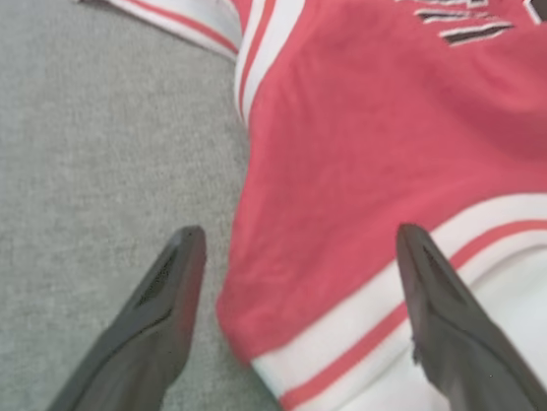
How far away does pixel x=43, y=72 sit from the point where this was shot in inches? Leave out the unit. 7.0
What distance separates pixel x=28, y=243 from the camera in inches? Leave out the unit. 5.1
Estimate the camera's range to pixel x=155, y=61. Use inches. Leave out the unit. 7.2
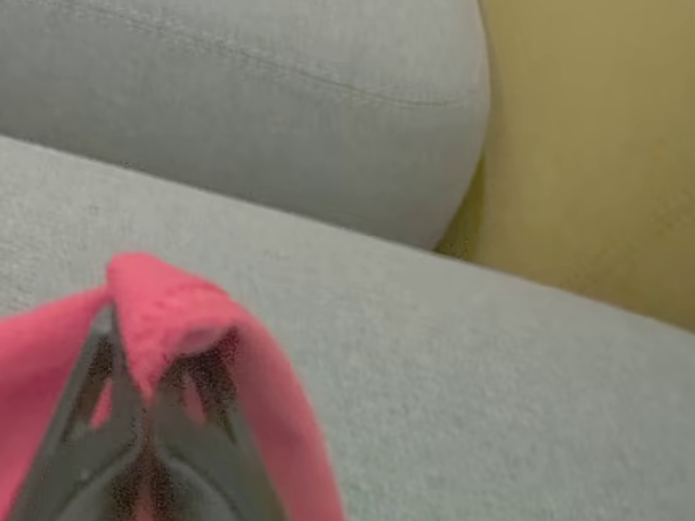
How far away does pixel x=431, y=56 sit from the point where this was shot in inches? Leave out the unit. 18.5
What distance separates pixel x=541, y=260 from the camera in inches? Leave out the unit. 20.3
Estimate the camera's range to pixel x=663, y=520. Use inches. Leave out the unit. 11.5
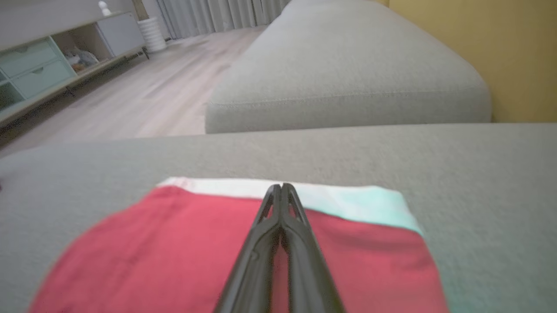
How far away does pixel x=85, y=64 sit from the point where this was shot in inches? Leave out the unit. 75.3
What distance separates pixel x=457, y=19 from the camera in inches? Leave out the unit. 19.6
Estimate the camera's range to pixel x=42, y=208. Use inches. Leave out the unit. 7.7
